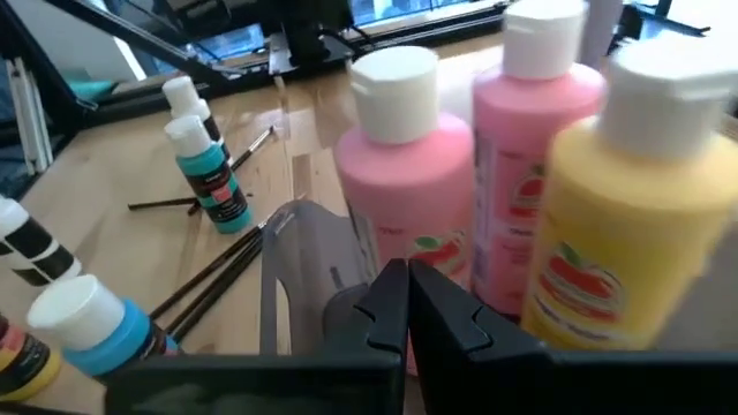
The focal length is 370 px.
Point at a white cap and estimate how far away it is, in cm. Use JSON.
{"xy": [393, 74], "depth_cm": 11.0}
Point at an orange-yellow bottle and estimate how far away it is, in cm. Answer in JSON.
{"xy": [641, 195], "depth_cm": 9.5}
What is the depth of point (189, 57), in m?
0.524
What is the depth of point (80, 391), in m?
0.233
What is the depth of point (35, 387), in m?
0.233
